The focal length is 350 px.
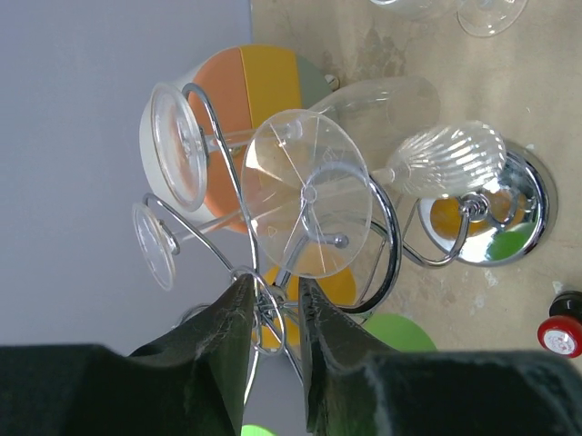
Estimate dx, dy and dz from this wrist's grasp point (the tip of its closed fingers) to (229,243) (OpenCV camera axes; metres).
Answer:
(-0.127, 0.022, 0.576)

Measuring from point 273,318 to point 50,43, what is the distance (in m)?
0.522

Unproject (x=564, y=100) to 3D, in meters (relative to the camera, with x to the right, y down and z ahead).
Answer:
(0.254, -0.114, 0.330)

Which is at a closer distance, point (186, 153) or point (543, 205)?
point (186, 153)

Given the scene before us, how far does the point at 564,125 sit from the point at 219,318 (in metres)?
0.385

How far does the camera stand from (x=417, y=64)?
1.400 feet

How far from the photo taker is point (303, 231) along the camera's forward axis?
138mm

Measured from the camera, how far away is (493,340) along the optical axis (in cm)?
43.5

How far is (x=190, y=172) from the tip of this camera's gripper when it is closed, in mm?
88

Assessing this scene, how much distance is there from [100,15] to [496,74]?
21.06 inches

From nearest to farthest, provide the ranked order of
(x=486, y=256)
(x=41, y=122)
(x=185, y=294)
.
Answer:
(x=486, y=256), (x=41, y=122), (x=185, y=294)

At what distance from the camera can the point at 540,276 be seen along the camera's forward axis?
37.9 cm

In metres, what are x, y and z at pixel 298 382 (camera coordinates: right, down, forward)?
(0.007, 0.359, 0.781)

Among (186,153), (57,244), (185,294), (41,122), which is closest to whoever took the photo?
(186,153)

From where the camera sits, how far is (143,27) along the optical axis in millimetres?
547

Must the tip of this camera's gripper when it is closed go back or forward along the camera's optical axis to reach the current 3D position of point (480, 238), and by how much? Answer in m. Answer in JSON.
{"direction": "forward", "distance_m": 0.251}

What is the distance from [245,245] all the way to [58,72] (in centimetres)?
43.0

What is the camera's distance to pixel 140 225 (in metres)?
0.271

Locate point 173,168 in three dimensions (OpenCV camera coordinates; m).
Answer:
(-0.073, -0.031, 0.209)

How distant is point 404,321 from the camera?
303mm

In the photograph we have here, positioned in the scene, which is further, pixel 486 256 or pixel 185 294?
pixel 185 294

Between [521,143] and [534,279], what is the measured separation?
149 mm

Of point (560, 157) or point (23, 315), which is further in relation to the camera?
point (23, 315)

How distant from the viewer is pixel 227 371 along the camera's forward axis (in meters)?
0.090

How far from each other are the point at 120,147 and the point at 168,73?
5.84 inches

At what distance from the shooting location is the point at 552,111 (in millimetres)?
339

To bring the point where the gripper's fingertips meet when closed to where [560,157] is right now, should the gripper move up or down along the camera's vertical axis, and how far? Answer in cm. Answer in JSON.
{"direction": "up", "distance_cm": 8.7}
